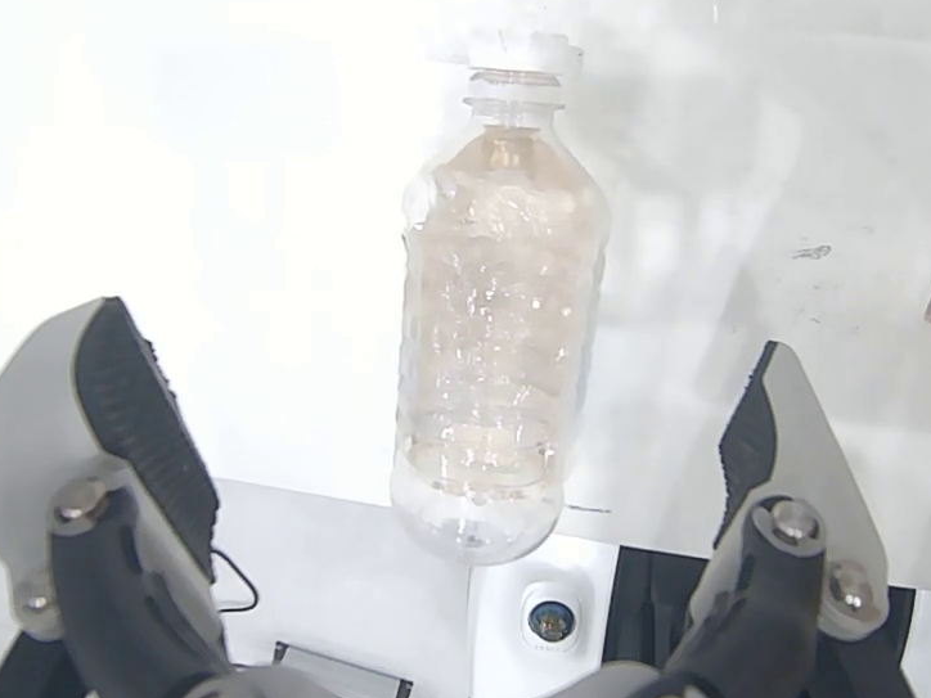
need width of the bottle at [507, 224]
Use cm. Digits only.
6.2
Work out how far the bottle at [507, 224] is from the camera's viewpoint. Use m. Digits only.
0.181
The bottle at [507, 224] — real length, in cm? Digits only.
17.5
